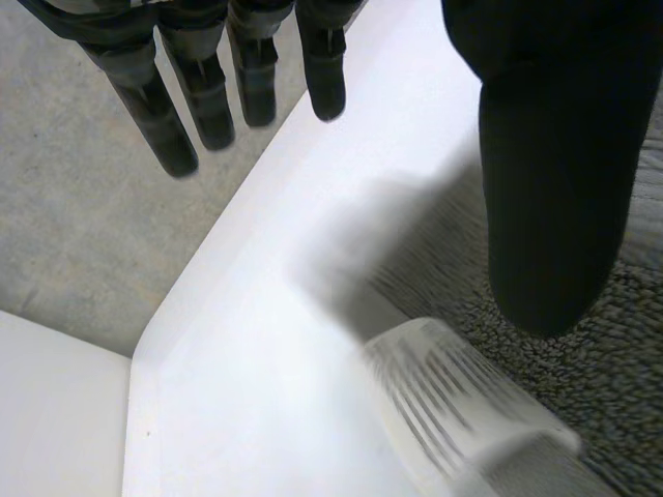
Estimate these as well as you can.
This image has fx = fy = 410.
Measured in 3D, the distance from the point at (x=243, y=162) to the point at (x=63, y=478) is 0.388 m.
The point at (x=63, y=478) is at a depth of 0.328 m.
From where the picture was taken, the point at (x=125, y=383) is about 0.481 m away.
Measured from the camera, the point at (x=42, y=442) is 0.347 m away.
